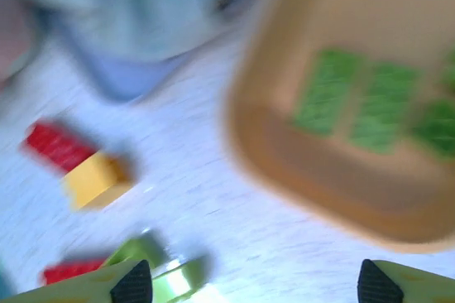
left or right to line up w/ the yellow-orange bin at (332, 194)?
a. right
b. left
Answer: a.
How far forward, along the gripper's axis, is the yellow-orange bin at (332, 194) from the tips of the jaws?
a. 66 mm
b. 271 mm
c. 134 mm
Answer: c.
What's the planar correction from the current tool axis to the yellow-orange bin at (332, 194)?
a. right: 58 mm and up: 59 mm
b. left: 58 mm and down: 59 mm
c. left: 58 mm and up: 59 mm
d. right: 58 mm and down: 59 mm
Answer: d.
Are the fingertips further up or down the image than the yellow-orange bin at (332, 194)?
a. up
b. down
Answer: b.
